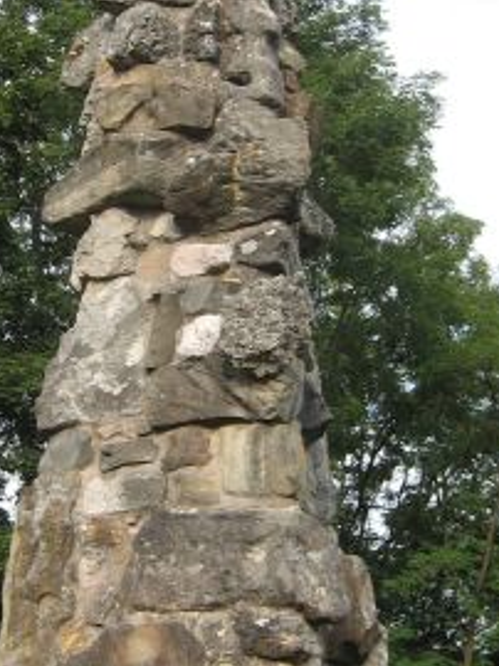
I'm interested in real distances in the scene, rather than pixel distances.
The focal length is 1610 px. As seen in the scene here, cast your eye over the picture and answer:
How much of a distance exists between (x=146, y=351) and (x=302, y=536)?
1.19m

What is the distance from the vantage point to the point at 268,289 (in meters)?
7.68

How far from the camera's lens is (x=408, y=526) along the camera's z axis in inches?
726

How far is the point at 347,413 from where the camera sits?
671 inches

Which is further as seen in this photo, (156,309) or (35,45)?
(35,45)

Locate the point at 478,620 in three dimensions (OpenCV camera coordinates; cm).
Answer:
(234, 295, 1660)

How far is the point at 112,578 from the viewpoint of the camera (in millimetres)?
7349

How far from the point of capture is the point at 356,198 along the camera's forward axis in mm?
16549

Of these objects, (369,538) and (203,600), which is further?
(369,538)

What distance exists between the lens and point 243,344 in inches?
294

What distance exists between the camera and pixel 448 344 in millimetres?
17468

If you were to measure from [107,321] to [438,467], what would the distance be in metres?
10.7

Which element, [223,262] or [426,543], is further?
[426,543]

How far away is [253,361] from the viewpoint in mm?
7448

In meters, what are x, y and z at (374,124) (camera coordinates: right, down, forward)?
(1.32, -2.22, 17.18)

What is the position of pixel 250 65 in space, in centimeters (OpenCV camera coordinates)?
(1, -138, 832)

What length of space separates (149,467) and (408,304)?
1059 cm

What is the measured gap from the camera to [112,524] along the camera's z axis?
7.43 metres

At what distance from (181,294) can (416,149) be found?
1066 cm

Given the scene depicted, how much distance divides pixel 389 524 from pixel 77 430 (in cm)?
1127

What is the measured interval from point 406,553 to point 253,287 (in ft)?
36.3
